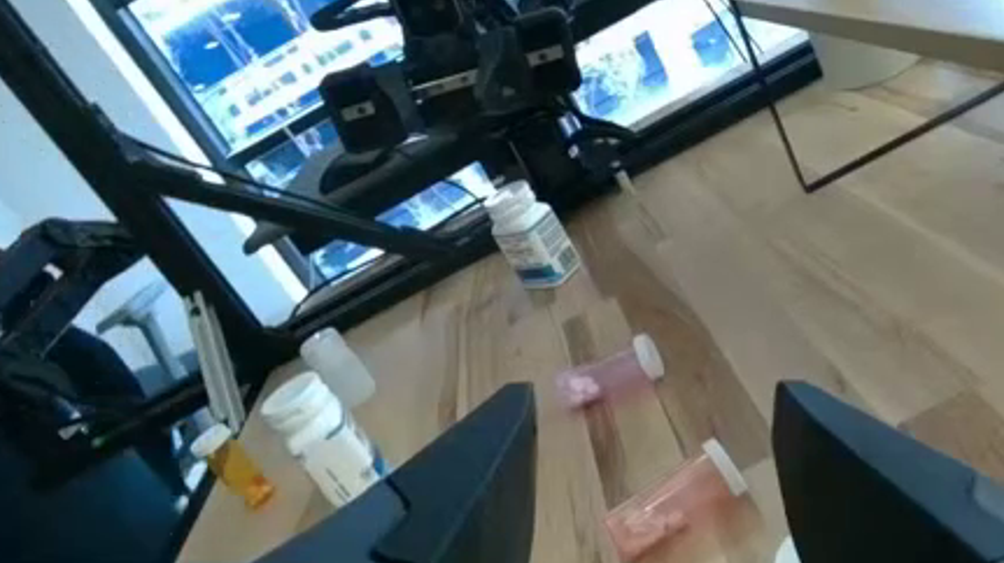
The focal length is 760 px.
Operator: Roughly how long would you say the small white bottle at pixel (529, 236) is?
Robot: 0.089 m
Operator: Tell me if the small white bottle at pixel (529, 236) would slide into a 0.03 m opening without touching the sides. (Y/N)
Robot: N
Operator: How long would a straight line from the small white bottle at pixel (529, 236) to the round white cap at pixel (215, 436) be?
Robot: 0.267 m
